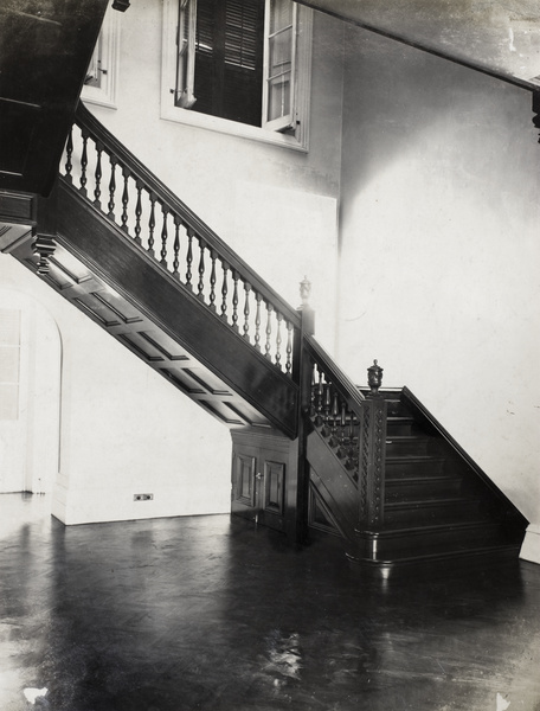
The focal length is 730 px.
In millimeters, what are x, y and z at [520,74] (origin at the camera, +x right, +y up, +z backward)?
(1512, 1698, -4426)

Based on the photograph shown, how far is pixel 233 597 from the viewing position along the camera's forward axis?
482 centimetres

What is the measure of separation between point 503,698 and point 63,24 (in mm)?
3981

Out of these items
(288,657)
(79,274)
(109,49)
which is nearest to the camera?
(288,657)

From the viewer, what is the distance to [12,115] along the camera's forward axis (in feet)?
14.3

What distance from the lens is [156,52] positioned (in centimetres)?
754

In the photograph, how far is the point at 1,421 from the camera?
345 inches

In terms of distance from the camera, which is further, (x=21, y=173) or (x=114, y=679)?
(x=21, y=173)

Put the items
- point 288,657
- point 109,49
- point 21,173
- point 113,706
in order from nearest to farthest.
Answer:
point 113,706
point 288,657
point 21,173
point 109,49

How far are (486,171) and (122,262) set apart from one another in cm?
345

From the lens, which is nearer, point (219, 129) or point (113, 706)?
point (113, 706)

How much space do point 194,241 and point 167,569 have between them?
12.0ft

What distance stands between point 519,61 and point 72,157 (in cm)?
436

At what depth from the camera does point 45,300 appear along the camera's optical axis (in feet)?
23.1

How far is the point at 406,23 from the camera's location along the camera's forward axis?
3.69m

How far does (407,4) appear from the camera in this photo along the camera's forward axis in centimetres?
345

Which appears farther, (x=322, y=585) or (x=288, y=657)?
(x=322, y=585)

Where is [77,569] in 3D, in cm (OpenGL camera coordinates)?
(-142, -158, -541)

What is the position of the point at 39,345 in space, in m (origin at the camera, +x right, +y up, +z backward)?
(-2.76, 0.12, -8.77)

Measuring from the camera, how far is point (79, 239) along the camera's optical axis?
5.47 metres

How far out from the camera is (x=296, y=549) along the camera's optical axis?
623 centimetres

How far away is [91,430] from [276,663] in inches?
157

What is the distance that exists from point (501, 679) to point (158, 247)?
5.37 metres
